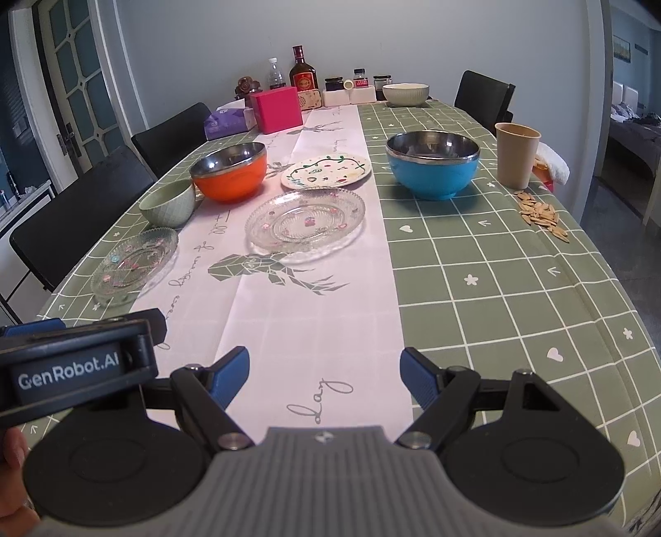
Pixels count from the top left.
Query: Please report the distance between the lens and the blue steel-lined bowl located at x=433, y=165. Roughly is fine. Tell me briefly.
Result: 0.33 meters.
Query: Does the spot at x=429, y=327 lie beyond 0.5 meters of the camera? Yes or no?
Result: no
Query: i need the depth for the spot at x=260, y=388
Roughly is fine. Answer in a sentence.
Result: The camera is 0.22 meters from the spot at x=260, y=388.
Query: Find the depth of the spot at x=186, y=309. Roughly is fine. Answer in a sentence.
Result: It's 0.30 meters away.
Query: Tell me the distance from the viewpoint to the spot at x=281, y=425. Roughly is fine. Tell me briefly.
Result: Estimated at 0.20 meters.
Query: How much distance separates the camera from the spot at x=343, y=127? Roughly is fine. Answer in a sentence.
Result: The camera is 0.73 meters from the spot at x=343, y=127.
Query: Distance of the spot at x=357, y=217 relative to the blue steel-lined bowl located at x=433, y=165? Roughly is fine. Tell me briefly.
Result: 0.11 meters or so.
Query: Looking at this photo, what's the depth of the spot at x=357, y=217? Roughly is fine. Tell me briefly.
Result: Roughly 0.37 meters.
